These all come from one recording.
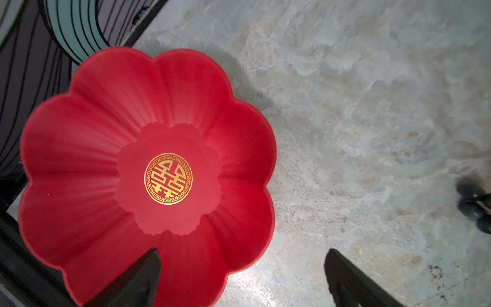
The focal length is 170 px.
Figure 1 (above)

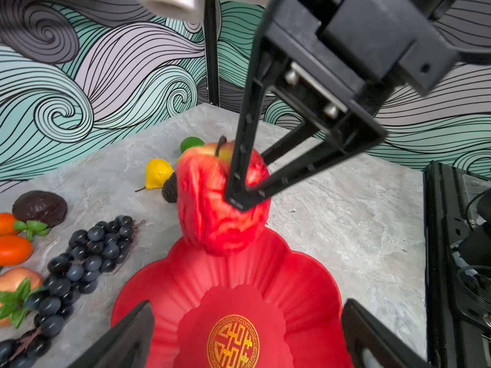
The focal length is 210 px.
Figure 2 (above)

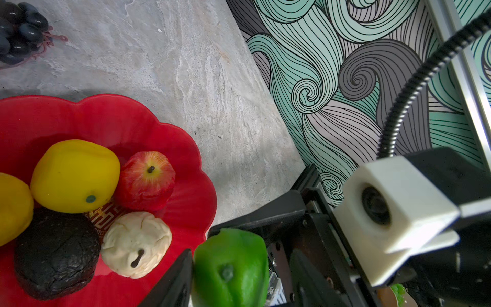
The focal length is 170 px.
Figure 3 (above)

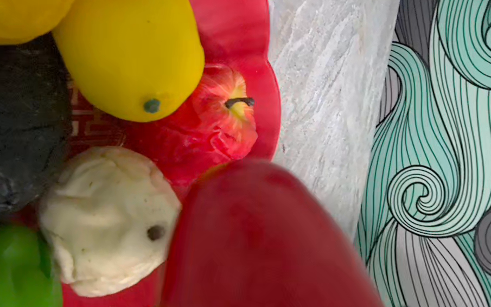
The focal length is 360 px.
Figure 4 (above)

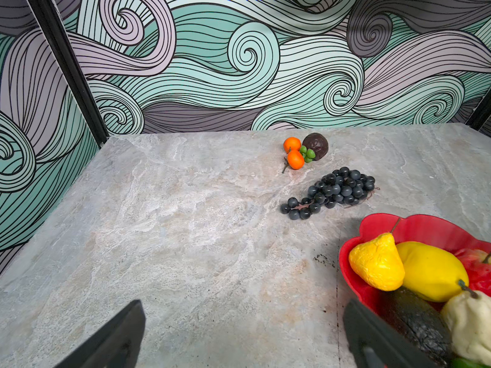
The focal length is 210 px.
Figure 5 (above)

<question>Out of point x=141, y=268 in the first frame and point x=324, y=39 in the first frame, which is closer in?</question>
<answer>point x=141, y=268 in the first frame</answer>
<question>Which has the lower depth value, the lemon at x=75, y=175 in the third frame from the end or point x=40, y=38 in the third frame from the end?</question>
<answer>the lemon at x=75, y=175 in the third frame from the end</answer>
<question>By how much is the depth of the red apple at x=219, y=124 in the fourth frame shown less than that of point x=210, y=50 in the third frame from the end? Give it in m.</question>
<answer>0.248 metres</answer>
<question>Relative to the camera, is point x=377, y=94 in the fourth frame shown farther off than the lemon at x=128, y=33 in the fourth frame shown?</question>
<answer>yep</answer>
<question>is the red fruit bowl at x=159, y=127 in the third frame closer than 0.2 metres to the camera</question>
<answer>nope</answer>
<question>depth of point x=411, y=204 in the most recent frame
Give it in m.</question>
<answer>approximately 0.410 metres</answer>
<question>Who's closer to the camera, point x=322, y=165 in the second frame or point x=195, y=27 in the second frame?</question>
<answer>point x=322, y=165 in the second frame</answer>
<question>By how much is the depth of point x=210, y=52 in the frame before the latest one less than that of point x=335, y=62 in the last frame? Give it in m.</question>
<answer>0.326 metres</answer>
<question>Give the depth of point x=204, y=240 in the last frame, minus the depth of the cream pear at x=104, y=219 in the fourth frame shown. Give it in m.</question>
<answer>0.187 metres</answer>
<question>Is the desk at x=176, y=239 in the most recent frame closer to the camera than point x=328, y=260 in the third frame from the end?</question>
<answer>nope</answer>
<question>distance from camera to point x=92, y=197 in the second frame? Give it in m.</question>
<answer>approximately 0.403 metres</answer>
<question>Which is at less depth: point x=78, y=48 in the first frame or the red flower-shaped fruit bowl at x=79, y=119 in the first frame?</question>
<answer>the red flower-shaped fruit bowl at x=79, y=119 in the first frame</answer>
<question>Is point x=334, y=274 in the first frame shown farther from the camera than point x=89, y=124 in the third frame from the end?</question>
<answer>nope</answer>
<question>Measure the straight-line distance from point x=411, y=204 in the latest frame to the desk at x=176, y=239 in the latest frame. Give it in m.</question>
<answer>approximately 0.451 metres</answer>
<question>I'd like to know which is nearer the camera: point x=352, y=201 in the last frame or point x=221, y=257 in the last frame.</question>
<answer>point x=221, y=257 in the last frame</answer>
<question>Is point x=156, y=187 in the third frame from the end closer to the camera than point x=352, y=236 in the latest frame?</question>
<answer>yep</answer>
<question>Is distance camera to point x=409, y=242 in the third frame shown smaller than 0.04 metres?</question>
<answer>nope</answer>
